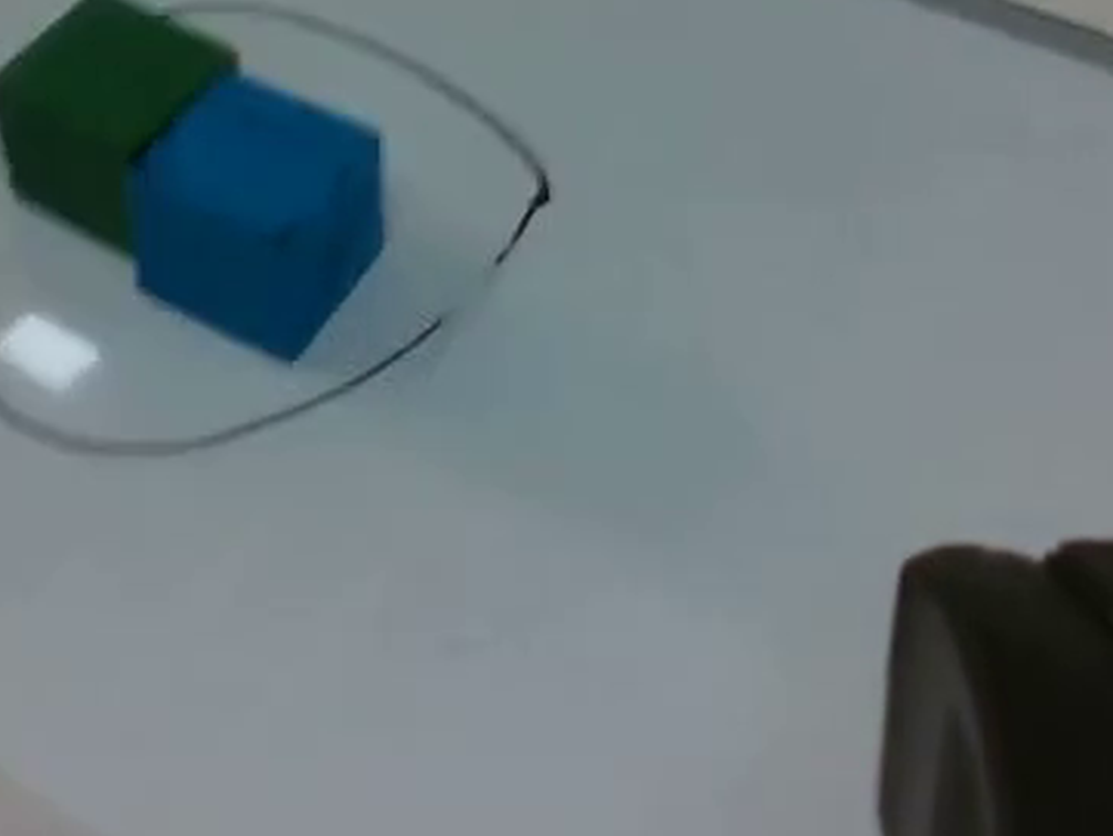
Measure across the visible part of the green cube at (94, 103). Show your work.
Real size ≈ 6.3 cm
Edges: (37, 202), (150, 10)
Apparent size = √((150 - 37)² + (202 - 10)²) = 223 px
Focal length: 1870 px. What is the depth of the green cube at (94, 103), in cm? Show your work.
Depth = focal length × real size / apparent size = 1870 × 6.3 / 223 = 52.8 cm
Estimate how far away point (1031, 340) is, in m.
0.507
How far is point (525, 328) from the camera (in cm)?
50.8
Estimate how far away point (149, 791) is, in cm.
41.5
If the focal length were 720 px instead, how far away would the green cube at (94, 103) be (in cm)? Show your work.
Depth = focal length × real size / apparent size = 720 × 6.3 / 223 = 20.3 cm
